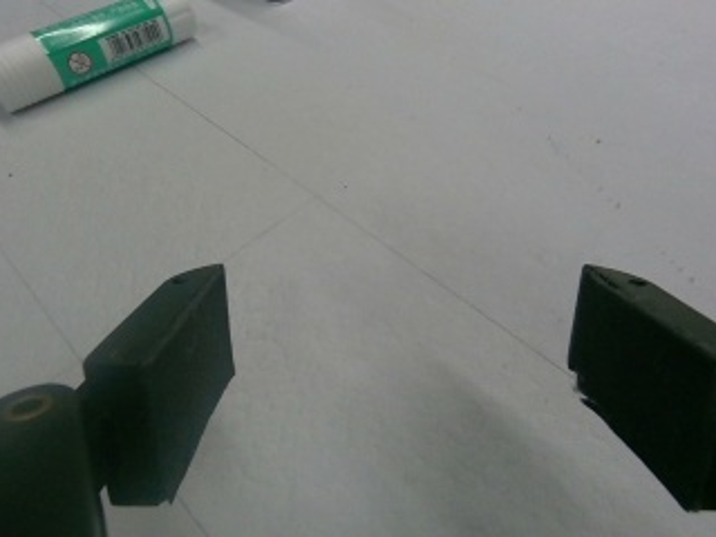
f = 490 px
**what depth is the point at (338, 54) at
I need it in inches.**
approximately 9 in

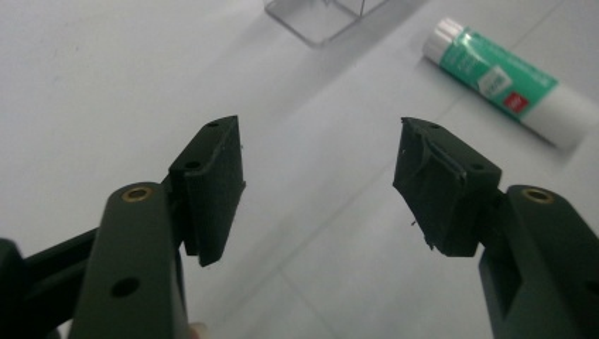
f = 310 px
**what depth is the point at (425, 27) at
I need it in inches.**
approximately 8 in

